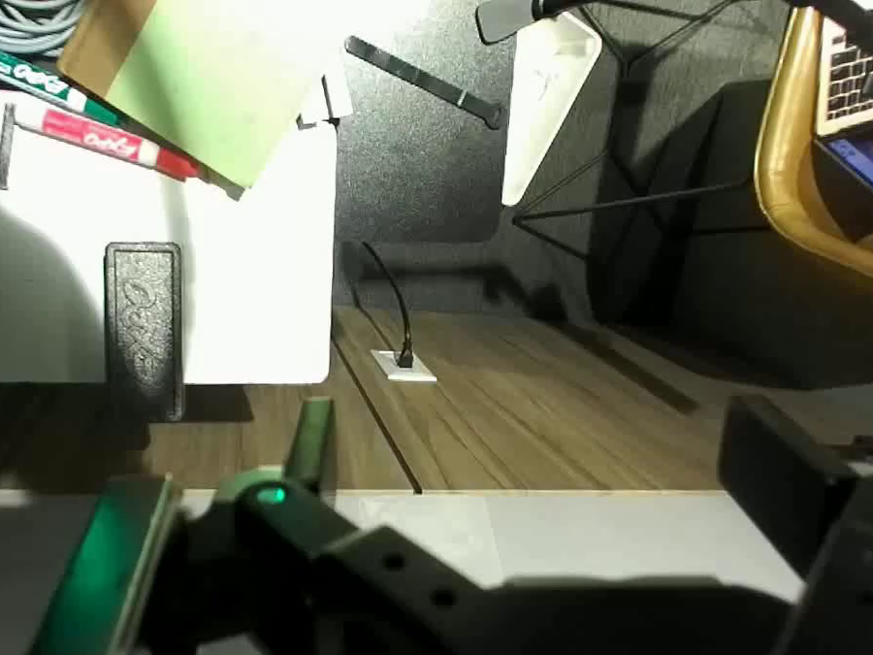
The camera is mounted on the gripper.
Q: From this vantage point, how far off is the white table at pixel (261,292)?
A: 524mm.
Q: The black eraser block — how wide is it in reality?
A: 52mm.
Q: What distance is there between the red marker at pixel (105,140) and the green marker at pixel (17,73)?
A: 66mm.
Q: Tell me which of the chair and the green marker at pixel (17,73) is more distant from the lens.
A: The chair.
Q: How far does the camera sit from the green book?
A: 470mm.
